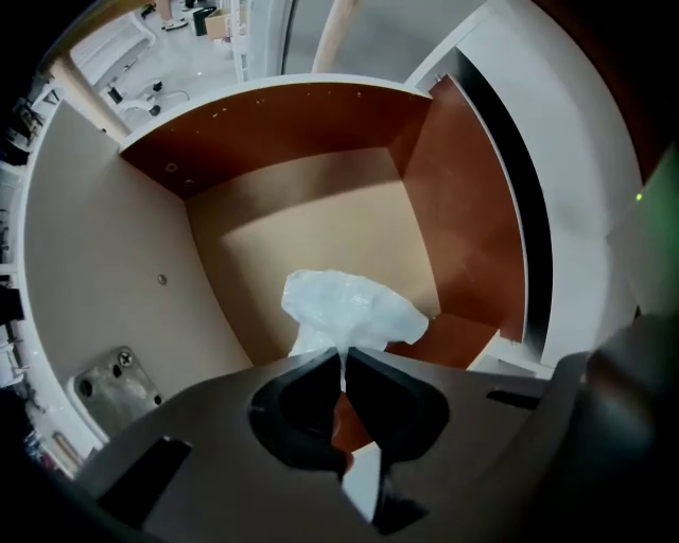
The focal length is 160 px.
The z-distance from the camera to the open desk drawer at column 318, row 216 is eighteen centimetres.
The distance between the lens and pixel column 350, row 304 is ten centimetres.
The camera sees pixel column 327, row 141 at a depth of fifteen centimetres.
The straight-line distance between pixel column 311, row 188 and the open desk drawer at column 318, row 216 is four centimetres.
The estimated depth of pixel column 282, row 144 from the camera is thirteen centimetres.
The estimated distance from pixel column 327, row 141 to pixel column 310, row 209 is eight centimetres.
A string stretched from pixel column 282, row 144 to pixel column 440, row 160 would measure seventeen centimetres.
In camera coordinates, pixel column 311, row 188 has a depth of seventeen centimetres.
